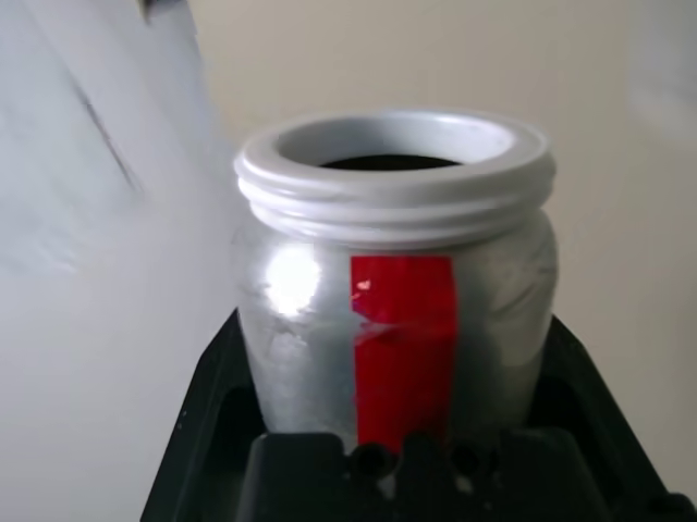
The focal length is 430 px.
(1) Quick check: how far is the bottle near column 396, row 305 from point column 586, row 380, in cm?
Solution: 4.3 cm
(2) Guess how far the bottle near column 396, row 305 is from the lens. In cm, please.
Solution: 6.4 cm
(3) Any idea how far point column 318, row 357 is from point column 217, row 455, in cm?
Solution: 2.5 cm
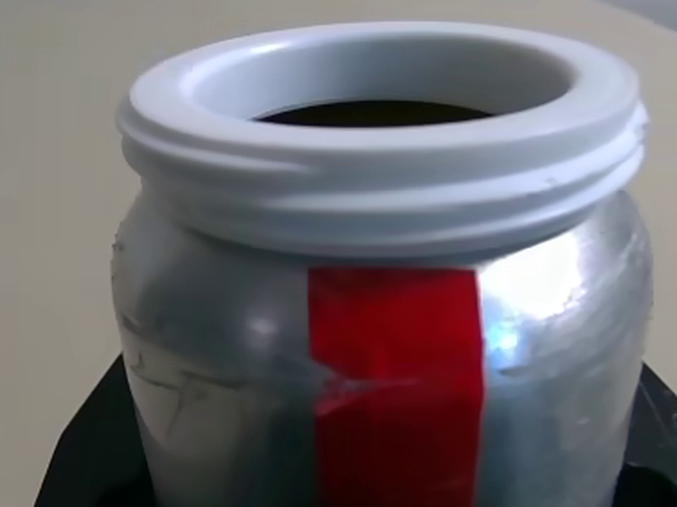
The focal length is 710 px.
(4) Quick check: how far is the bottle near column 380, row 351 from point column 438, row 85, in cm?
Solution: 4.6 cm
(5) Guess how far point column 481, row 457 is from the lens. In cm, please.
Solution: 6.8 cm
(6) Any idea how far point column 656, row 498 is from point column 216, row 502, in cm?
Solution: 4.8 cm
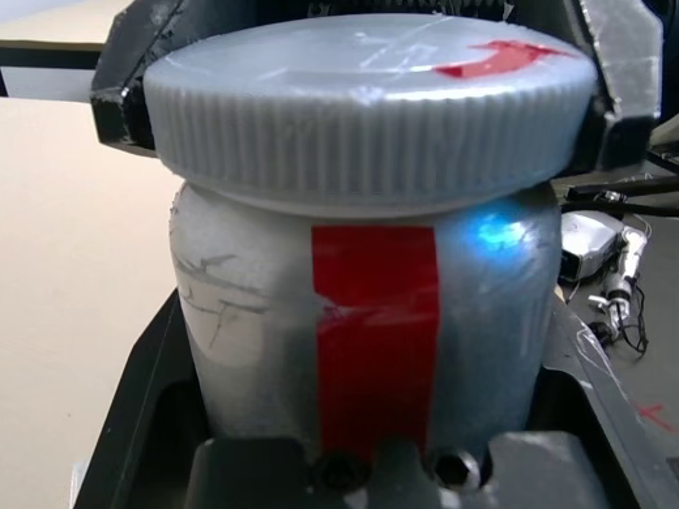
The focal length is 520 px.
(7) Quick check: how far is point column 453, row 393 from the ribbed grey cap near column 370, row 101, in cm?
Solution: 4.0 cm
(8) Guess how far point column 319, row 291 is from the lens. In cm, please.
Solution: 6.3 cm
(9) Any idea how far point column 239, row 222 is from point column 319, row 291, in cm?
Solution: 1.3 cm
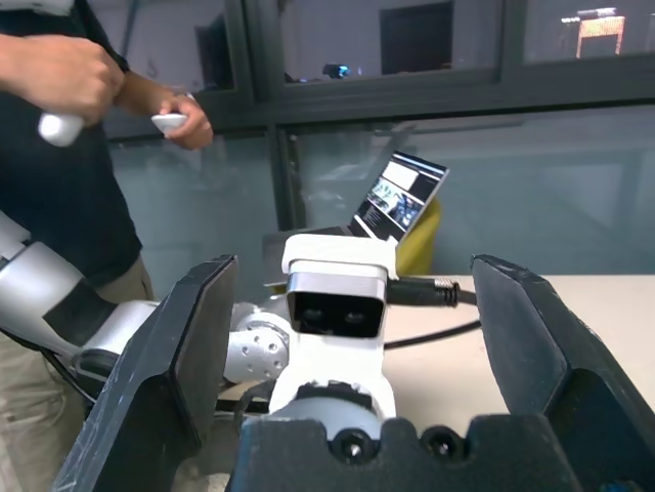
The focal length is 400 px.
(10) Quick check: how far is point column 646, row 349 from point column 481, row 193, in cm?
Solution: 54.0 cm
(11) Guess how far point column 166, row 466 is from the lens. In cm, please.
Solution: 7.8 cm
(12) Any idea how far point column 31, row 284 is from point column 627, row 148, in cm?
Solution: 108.7 cm
